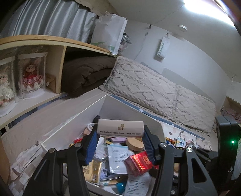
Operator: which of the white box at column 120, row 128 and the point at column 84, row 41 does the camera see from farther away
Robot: It would be the point at column 84, row 41.
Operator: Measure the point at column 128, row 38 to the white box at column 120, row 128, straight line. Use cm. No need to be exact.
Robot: Best guess: 98 cm.
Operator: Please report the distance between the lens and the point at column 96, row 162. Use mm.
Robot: It's 160 mm away.
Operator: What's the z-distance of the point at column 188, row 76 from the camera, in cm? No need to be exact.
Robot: Approximately 100 cm.
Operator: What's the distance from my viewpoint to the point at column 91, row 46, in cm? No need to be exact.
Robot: 46 cm, roughly.
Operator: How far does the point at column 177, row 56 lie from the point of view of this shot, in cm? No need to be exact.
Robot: 96 cm from the camera.
